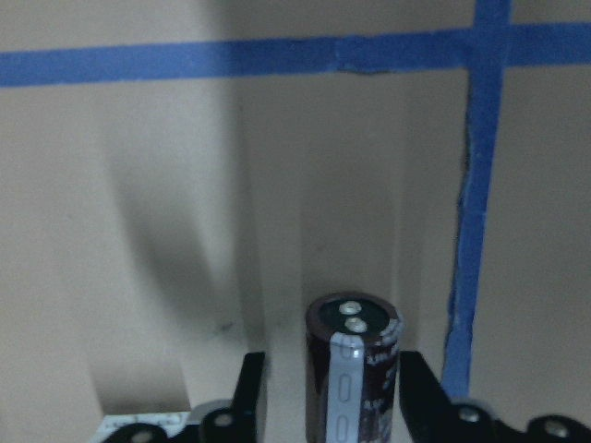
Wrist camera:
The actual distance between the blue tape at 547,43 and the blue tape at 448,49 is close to 2.8 cm.
